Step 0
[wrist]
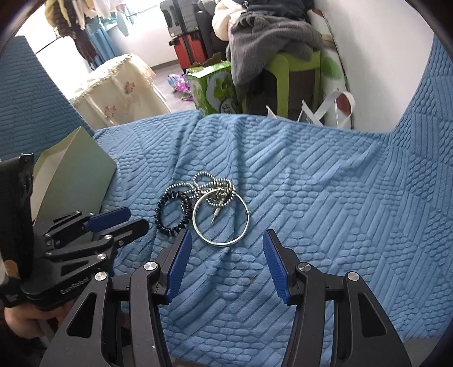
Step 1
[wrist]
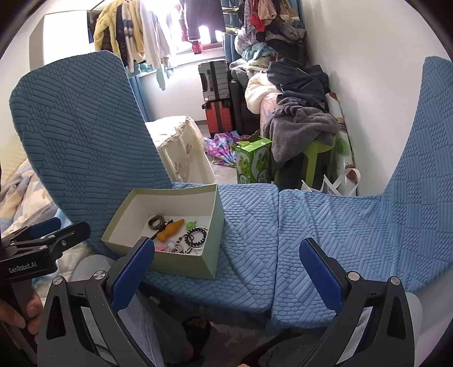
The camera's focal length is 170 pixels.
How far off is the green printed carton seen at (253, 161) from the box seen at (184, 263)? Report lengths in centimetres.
Estimated: 67.9cm.
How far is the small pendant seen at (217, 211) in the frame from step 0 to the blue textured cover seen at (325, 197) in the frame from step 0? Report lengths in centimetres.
Roughly 13.3cm in a straight line.
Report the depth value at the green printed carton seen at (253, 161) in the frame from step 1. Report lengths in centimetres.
86.0cm or so.
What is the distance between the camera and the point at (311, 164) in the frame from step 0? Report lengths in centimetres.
Somewhere near 21.3cm.
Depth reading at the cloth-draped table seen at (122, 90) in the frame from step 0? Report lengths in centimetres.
The depth is 49.9cm.
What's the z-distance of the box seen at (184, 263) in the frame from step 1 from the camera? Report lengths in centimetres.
The depth is 27.4cm.
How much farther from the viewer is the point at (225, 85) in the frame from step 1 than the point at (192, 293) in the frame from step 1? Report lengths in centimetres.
My estimate is 106.0cm.
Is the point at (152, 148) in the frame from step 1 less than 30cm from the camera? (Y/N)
N
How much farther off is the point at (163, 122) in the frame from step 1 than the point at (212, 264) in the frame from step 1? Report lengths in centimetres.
It's 42.9cm farther away.
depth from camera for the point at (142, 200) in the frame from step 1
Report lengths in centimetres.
Somewhere near 43.9cm.
